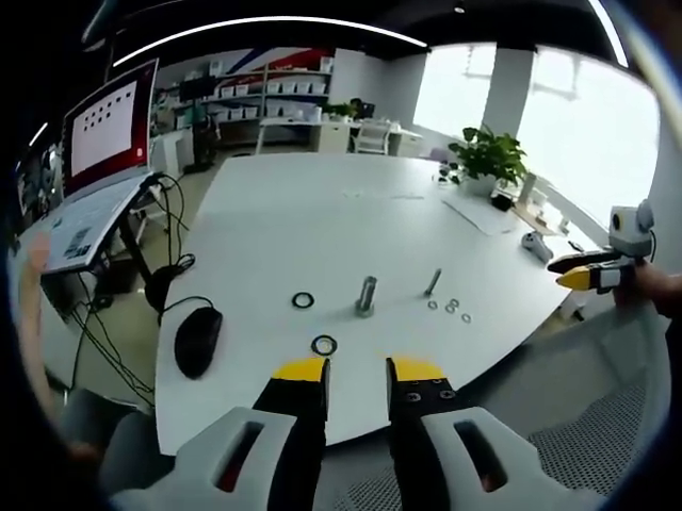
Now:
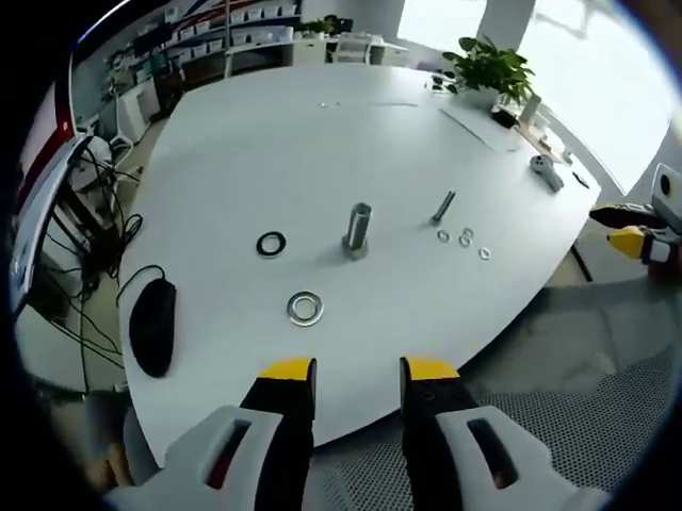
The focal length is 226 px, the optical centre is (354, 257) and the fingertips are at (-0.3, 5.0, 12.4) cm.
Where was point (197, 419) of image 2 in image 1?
[211, 422]
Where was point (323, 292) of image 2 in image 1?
[339, 337]
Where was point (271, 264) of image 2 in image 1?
[301, 314]
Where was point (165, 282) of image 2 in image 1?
[214, 310]
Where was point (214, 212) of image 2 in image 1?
[258, 269]
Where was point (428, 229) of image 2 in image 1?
[421, 299]
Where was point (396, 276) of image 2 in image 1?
[394, 331]
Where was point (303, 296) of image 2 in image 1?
[324, 338]
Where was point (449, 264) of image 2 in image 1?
[436, 325]
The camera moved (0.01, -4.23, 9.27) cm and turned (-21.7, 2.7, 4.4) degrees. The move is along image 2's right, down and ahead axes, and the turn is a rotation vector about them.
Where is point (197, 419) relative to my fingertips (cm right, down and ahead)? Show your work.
Match in image 1: (211, 422)
Lens distortion: too large to triangulate
Depth by eye ≈ 14.0 cm
Right of the camera ≈ -16.0 cm
Down from the camera ≈ 16.5 cm
From the fingertips = (right, down, depth) - fingertips = (-16.0, 16.5, 14.0) - (-0.3, 5.0, 12.4) = (-15.7, 11.5, 1.6) cm
Would the fingertips close on that exact spot? no
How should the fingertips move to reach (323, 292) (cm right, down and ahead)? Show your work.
Match in image 1: (339, 337)
Lens distortion: too large to triangulate
Depth by eye ≈ 23.3 cm
Right of the camera = (x - centre x) * depth / focal length = (323 - 354) * 23.3 / 226 = -3.2 cm
Down from the camera = (y - centre y) * depth / focal length = (292 - 257) * 23.3 / 226 = 3.6 cm
From the fingertips = (right, down, depth) - fingertips = (-3.2, 3.6, 23.3) - (-0.3, 5.0, 12.4) = (-2.9, -1.4, 10.9) cm
Would the fingertips close on that exact spot? no
